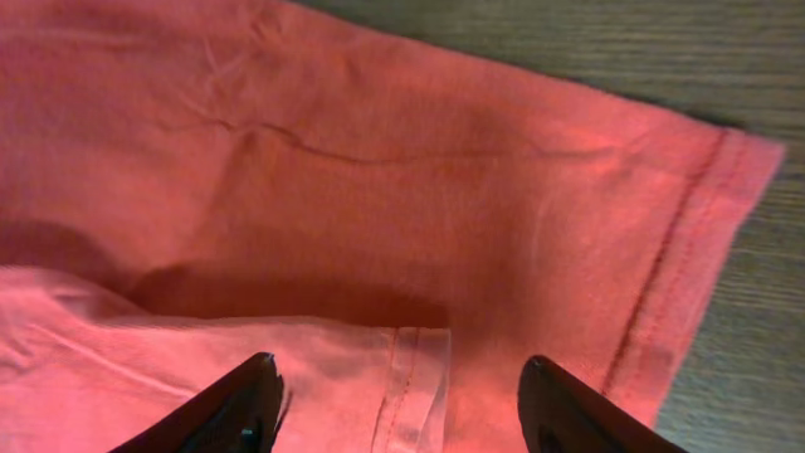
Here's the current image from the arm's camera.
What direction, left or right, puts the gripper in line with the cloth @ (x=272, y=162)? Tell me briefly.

Left, that's it.

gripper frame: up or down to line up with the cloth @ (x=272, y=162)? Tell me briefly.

Move up.

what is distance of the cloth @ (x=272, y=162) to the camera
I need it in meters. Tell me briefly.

Looks like 0.143 m.

